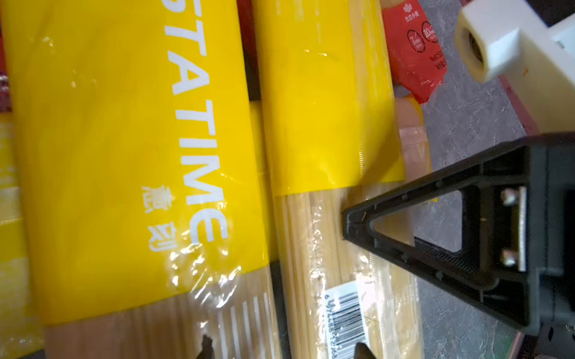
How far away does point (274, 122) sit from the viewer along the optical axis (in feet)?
0.450

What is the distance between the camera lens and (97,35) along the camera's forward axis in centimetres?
9.8

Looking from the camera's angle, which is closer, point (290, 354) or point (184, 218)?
point (184, 218)

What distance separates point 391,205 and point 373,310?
55 millimetres

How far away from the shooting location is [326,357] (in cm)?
12.6

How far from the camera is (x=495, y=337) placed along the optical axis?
0.801ft

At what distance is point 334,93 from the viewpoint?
14.5 cm

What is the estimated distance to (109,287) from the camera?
0.089 m

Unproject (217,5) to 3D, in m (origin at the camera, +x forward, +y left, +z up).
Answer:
(0.122, 0.030, 0.068)

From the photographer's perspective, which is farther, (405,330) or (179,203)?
(405,330)

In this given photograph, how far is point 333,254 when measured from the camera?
0.135 meters

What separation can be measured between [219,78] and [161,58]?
2.2 centimetres

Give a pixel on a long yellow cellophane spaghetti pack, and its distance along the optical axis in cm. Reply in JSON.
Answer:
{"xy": [132, 129], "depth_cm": 9.8}

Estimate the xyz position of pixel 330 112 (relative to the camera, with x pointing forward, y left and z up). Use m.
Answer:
(0.143, -0.022, 0.031)

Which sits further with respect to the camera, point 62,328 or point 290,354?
point 290,354

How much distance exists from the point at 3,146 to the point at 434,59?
0.927 feet

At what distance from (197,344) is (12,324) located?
0.062 meters

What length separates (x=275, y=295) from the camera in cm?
13.6
